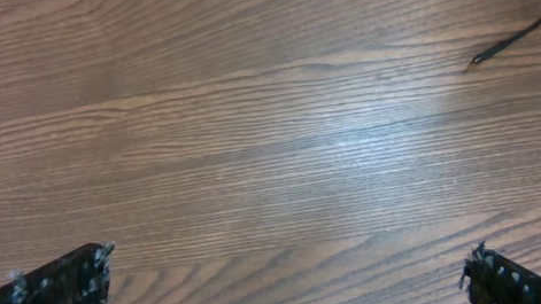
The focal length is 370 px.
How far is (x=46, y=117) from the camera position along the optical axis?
1.225ft

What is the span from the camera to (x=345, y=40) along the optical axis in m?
0.337

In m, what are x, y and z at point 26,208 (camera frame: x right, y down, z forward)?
(-0.226, 0.052, 0.362)

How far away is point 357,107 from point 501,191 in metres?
0.138

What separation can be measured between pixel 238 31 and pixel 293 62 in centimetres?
6.3

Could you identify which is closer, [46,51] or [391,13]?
[391,13]

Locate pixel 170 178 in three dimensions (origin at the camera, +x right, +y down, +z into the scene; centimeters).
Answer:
(-9.0, 2.4, 34.4)

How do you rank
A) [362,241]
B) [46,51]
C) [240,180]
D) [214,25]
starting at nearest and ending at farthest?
1. [362,241]
2. [240,180]
3. [214,25]
4. [46,51]

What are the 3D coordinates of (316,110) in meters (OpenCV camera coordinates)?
(0.041, -0.037, 0.332)

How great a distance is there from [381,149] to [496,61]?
0.426 ft

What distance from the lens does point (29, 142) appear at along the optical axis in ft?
1.221

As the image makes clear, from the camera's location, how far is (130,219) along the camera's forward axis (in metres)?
0.345

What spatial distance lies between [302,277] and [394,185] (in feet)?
0.358

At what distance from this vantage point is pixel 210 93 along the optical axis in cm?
35.0

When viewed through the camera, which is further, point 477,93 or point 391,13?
point 391,13

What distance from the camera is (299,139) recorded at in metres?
0.331

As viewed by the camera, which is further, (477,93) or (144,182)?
(144,182)

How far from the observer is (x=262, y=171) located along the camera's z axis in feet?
1.089

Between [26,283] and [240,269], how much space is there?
26.2cm

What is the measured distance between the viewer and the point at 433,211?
304mm

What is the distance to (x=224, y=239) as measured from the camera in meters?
0.329

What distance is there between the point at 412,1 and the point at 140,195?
0.307 meters

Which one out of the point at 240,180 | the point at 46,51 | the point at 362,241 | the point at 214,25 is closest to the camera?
the point at 362,241
